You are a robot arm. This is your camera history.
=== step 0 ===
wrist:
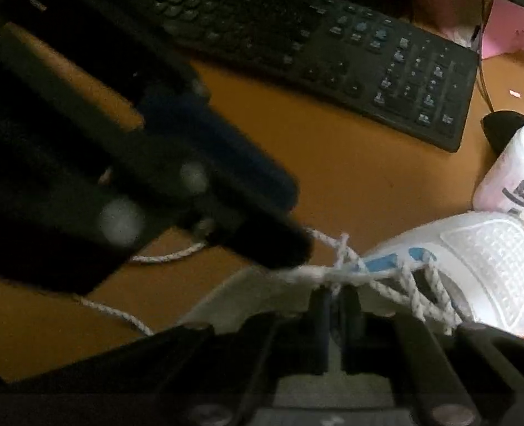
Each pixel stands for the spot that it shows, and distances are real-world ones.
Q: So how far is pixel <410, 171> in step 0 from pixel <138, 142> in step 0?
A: About 257mm.
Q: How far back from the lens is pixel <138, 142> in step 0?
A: About 78mm.
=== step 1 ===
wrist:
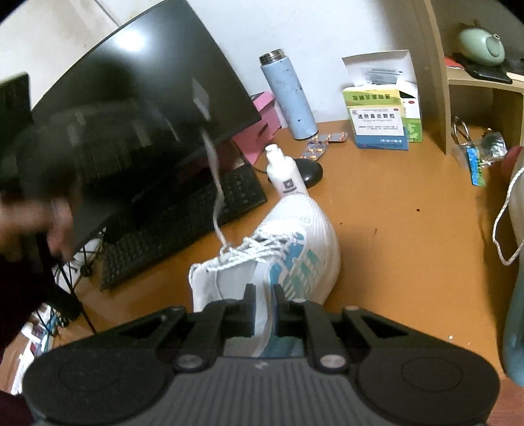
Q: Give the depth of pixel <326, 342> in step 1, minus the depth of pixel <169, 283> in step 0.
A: -186mm.
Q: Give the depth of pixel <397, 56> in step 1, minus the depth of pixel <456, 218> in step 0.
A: 85mm.
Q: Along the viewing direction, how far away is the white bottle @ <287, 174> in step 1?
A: About 343mm.
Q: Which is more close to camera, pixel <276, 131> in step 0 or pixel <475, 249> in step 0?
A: Pixel <475, 249> in step 0.
